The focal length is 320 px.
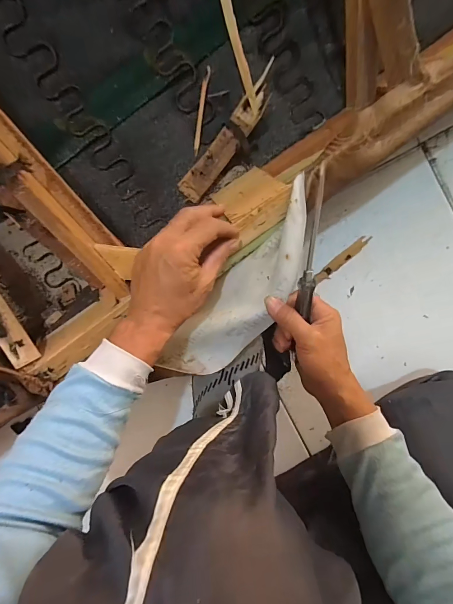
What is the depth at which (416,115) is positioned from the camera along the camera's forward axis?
14.88 inches

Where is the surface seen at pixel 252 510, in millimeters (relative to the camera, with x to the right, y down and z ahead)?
(12, 99, 150)

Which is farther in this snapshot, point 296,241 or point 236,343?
point 236,343

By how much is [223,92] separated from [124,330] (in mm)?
356

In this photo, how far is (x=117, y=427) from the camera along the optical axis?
319 millimetres

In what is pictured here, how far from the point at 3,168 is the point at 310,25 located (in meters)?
0.422

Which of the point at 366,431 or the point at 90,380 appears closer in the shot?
the point at 90,380

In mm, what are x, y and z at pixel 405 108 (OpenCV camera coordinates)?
(202, -218, 374)

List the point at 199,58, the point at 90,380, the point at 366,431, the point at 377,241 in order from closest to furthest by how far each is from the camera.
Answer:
the point at 90,380
the point at 366,431
the point at 199,58
the point at 377,241

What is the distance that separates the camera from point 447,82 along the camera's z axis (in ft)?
1.216

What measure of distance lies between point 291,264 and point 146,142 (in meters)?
0.266

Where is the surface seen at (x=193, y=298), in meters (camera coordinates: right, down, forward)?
(-0.035, -0.003, 0.349)

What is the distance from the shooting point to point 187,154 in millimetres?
471

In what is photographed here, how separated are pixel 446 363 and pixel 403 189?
299mm

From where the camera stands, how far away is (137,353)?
12.72 inches

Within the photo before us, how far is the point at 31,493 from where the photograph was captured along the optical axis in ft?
0.868

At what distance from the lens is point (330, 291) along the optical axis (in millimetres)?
552

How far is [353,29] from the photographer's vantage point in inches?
15.34

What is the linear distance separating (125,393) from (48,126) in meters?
0.354

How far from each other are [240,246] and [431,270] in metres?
0.360

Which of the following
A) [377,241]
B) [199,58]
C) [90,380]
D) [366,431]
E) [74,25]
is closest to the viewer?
[90,380]

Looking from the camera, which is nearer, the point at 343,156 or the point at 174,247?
the point at 174,247

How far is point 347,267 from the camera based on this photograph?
54.8 cm
